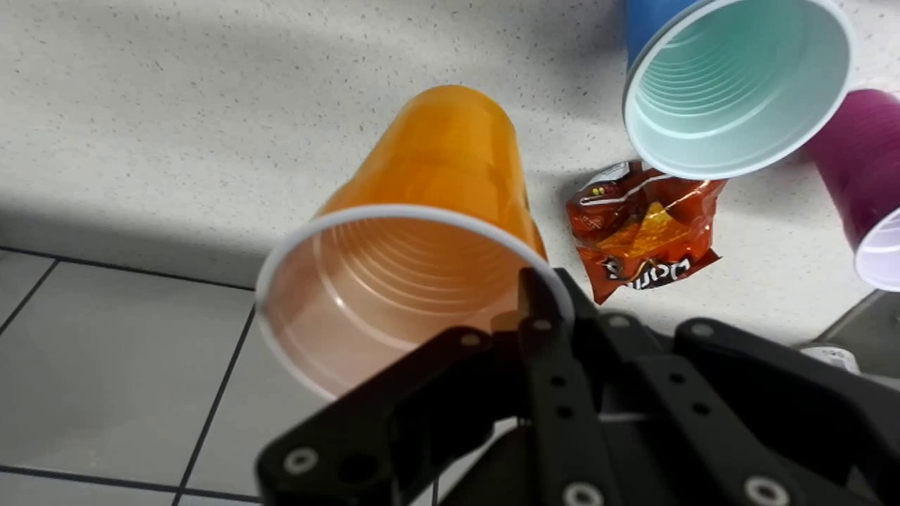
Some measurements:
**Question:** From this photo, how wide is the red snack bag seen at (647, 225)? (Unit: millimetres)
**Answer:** 103 mm

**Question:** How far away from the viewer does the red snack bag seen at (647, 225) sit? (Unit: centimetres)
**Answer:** 36.7 cm

